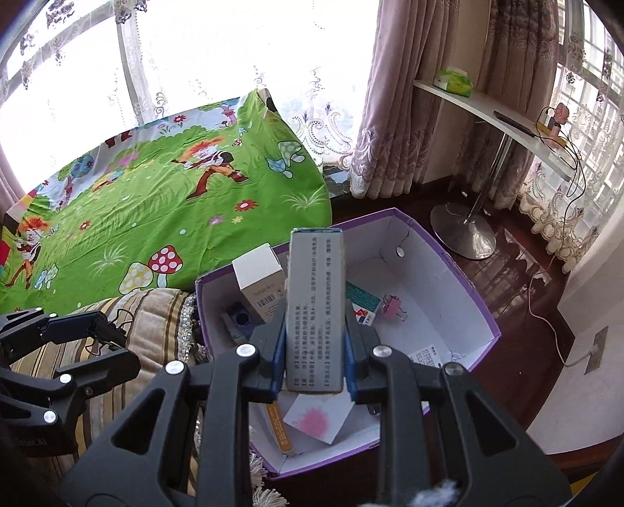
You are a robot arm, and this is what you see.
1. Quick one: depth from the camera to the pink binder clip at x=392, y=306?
It's 33.3 cm away.
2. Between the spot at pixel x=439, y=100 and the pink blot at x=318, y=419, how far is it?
Around 121.7 cm, point to point.
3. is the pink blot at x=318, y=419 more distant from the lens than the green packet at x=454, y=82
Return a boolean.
False
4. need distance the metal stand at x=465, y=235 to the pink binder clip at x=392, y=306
Around 105.4 cm.
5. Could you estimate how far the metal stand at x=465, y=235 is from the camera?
I'd estimate 111.8 cm.
